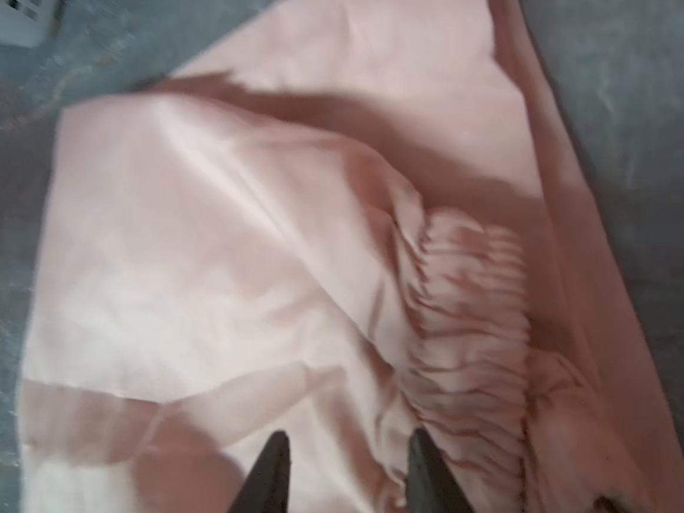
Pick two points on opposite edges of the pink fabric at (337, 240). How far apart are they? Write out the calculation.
Real size ≈ 24.0 cm
Edge pixels: (42, 241), (604, 240)
Apparent size = √((604 - 42)² + (241 - 240)²) = 562 px
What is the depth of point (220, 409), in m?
0.151
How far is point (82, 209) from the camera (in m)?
0.182
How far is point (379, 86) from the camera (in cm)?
15.6
